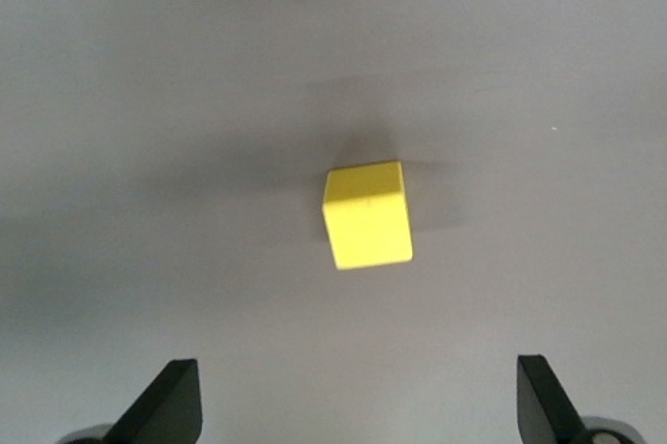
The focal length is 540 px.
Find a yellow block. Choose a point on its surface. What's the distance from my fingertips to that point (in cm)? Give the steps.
Where the fingertips would meet: pixel (359, 366), depth ≈ 16.4 cm
Yellow block: pixel (365, 199), depth ≈ 32.4 cm
Ahead = object depth - fingertip depth = 32.4 - 16.4 = 16.0 cm
Right of the fingertips ≈ -0.7 cm
Down from the fingertips ≈ -4.2 cm
Straight-line distance = sqrt(ahead^2 + right^2 + down^2) = sqrt(16.0^2 + (-0.7)^2 + (-4.2)^2) = 16.6 cm
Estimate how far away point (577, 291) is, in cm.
41.5
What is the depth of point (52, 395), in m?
0.458
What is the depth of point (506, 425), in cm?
48.1
